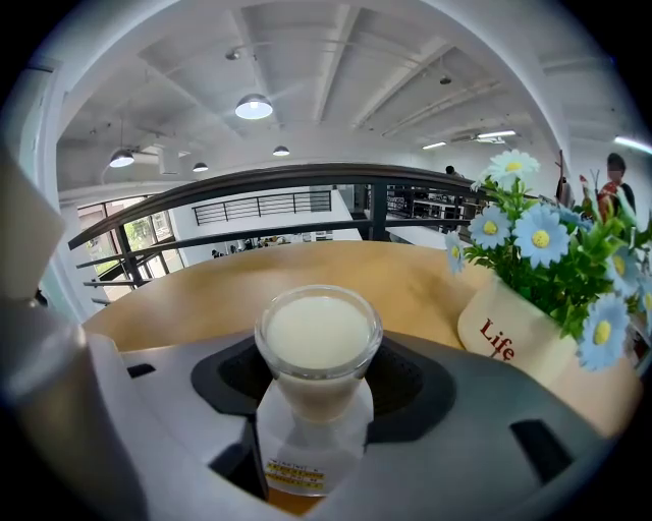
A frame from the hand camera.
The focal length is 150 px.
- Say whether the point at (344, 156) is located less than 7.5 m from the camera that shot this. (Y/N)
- Y
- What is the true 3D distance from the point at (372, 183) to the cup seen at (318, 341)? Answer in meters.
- 0.61 m
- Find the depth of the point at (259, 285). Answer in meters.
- 0.24 m
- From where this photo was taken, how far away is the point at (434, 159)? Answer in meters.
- 4.80 m
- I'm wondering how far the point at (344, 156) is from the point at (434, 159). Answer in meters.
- 3.69 m
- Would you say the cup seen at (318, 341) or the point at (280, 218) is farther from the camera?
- the point at (280, 218)
